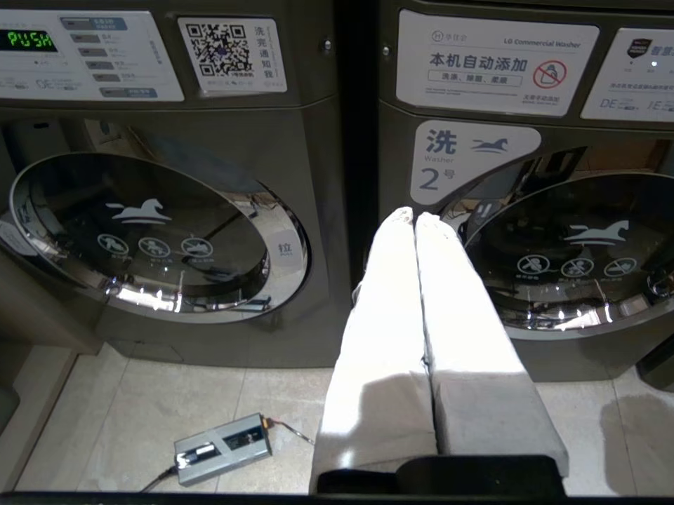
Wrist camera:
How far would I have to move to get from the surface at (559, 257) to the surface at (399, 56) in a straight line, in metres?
about 0.450m

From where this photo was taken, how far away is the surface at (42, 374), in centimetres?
about 127.7cm

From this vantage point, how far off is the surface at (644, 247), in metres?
about 0.705m

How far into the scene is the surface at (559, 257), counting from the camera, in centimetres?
about 73.9cm

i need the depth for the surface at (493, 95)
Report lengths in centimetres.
about 49.4cm

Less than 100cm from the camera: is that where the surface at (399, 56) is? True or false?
true

